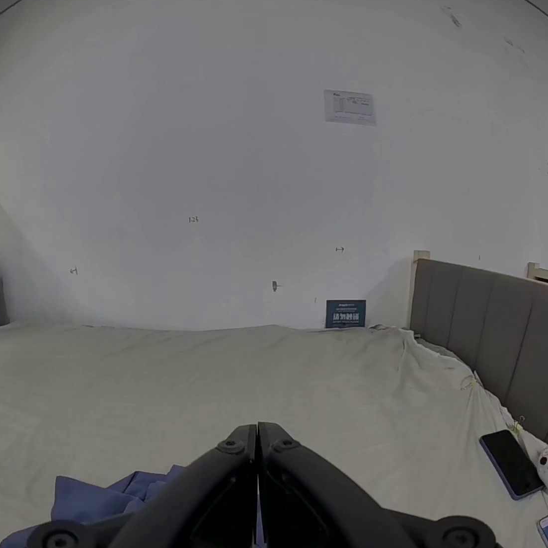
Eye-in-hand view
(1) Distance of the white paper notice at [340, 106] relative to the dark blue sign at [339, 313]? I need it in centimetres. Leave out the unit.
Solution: 91.4
